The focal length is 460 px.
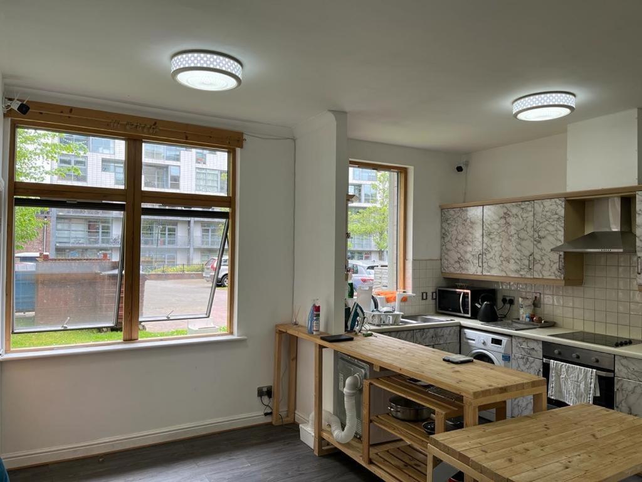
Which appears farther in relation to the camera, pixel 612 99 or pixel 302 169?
pixel 302 169

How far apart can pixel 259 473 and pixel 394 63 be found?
2917 mm

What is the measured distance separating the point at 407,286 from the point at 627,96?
2.65 meters

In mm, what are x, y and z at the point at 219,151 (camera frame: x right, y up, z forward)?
(-919, 811, 4191)

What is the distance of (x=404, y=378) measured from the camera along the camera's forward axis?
3.21m

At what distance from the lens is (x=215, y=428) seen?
4.00 m

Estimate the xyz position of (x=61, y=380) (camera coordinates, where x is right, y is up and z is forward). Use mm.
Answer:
(-1941, -1042, 3449)

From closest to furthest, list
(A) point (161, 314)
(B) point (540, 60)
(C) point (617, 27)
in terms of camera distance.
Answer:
1. (C) point (617, 27)
2. (B) point (540, 60)
3. (A) point (161, 314)

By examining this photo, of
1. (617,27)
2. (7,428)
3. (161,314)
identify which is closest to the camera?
(617,27)

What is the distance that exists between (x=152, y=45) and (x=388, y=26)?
1292 mm

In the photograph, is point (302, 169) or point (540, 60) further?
point (302, 169)

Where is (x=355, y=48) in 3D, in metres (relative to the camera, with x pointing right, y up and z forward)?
(0.19, 1.07, 2.56)

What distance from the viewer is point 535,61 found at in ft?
8.88

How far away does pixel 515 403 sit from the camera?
4102mm

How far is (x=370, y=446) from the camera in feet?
10.7

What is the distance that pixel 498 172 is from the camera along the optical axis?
498 centimetres

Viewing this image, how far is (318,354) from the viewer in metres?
3.62

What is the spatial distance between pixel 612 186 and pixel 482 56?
1.84 meters

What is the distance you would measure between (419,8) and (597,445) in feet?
6.74

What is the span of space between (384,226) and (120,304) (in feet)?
8.95

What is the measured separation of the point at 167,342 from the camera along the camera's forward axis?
3.85m

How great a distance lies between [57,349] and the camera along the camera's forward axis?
354 cm

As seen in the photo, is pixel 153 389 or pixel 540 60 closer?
pixel 540 60
